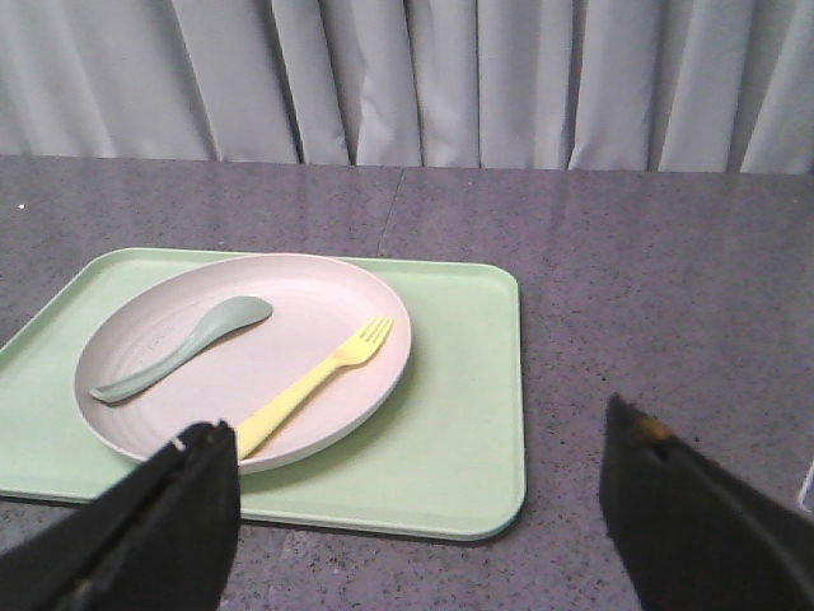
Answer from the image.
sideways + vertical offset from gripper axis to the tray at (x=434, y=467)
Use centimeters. The in-plane displacement from the gripper axis to the tray at (x=434, y=467) amounts to 1.4 cm right and 15.6 cm down.
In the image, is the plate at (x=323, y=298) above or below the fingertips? The plate at (x=323, y=298) appears above the fingertips in the image.
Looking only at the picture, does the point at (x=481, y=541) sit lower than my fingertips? Yes.
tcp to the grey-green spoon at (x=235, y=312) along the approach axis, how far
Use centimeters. About 33.8 cm, forward only.
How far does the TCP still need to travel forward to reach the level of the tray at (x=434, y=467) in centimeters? About 21.1 cm, forward only.
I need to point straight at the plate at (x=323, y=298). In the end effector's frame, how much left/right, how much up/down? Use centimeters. It's 7.0 cm left and 11.2 cm down in the gripper's frame.
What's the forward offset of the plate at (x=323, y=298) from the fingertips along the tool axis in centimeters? That'd be 37.2 cm.
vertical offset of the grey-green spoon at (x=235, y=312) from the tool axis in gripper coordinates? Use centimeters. Move 11.0 cm down.
